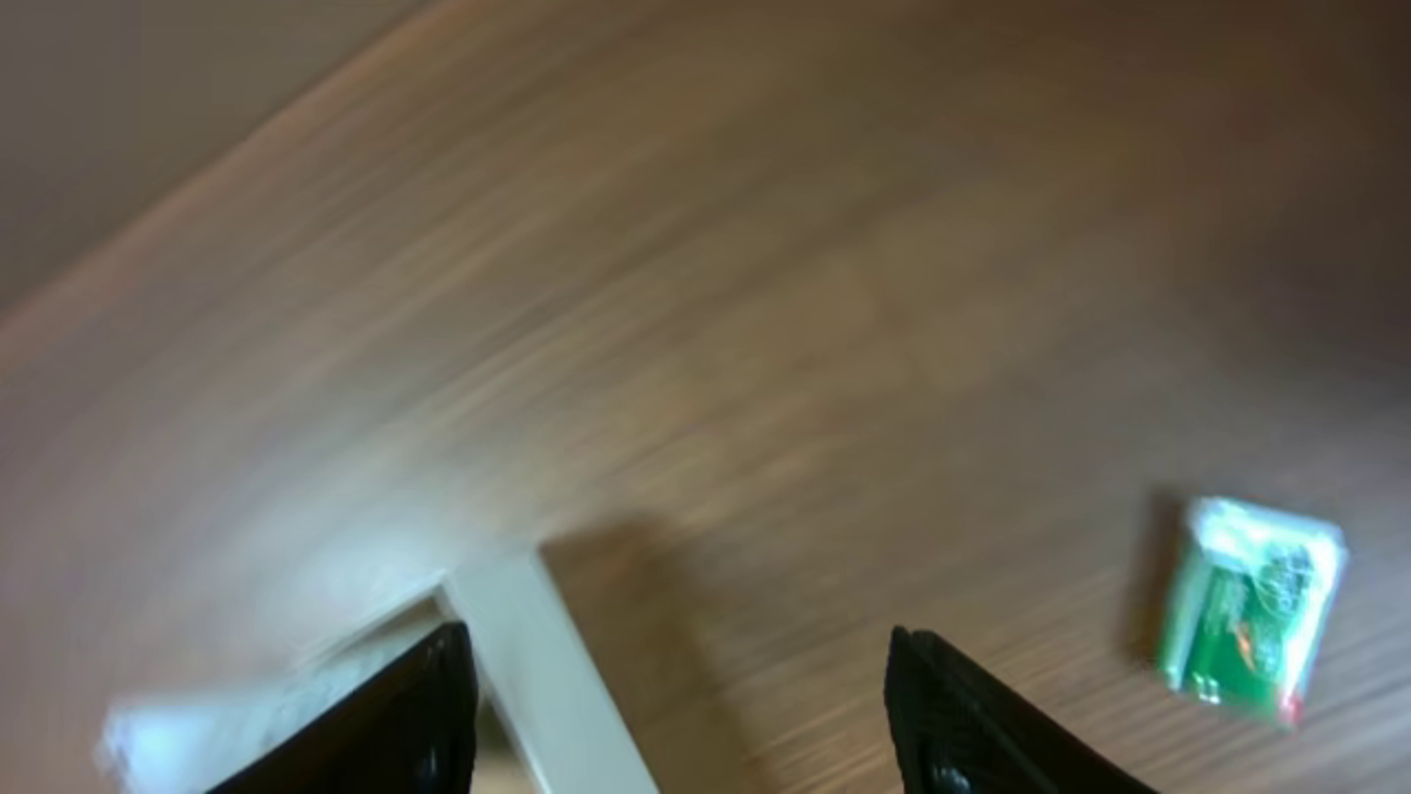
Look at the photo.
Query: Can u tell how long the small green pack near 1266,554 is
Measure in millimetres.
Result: About 96 millimetres, I think.
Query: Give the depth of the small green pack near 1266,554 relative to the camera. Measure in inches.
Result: Roughly 13.1 inches from the viewpoint.
